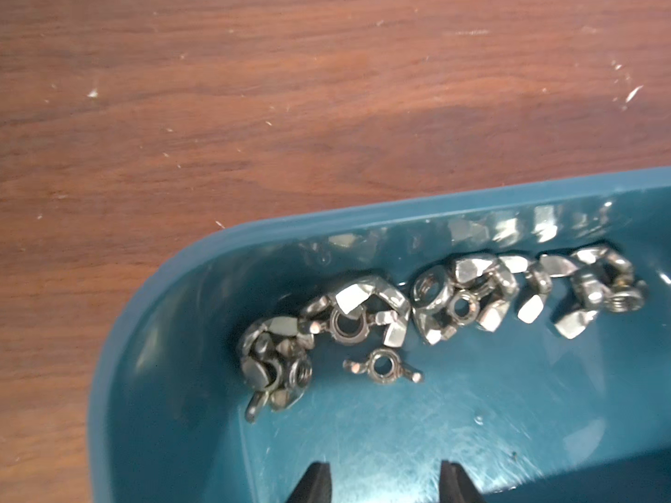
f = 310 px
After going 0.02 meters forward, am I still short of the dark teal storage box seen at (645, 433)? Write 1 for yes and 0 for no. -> 1
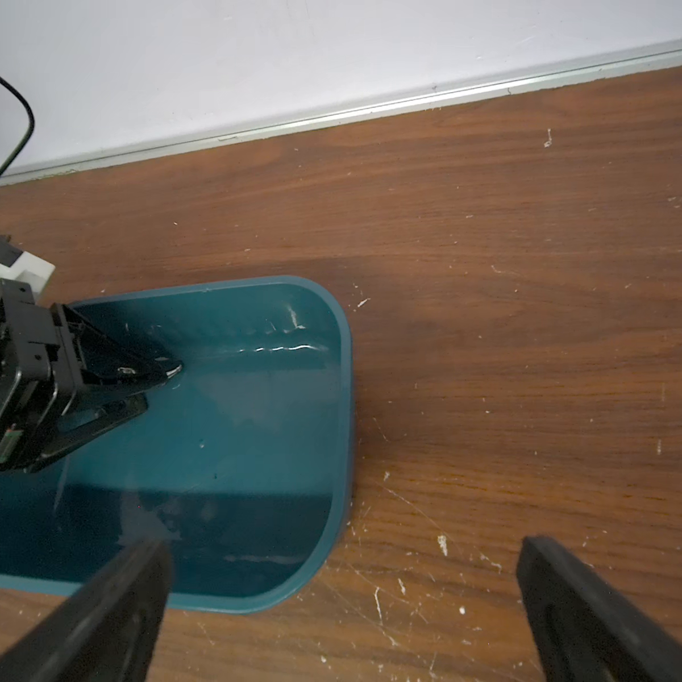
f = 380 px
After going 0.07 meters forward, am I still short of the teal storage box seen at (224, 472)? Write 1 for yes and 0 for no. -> 1
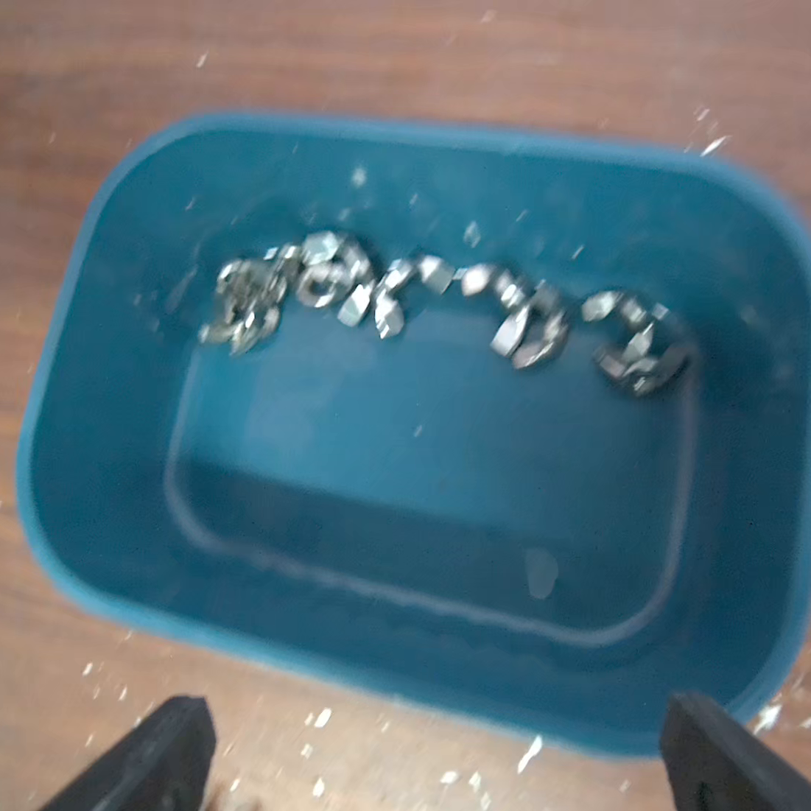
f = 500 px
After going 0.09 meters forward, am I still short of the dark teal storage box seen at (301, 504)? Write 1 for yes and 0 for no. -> 1
